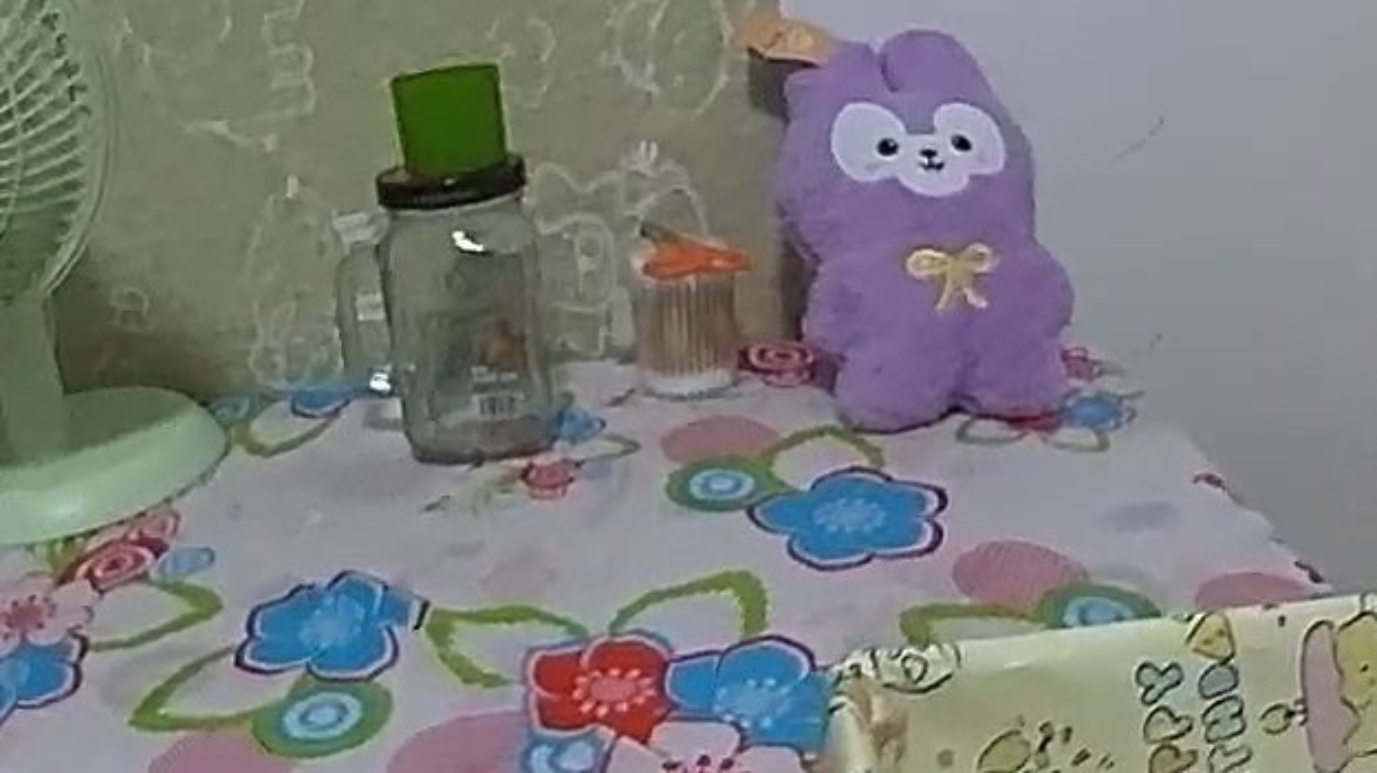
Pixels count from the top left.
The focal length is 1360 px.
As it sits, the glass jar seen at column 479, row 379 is 134 millimeters tall.
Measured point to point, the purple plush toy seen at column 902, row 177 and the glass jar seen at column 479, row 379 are 231 millimeters apart.
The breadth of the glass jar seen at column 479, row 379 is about 74 millimeters.
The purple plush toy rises 152 millimeters from the table.
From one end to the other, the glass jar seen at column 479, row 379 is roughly 139 millimeters.
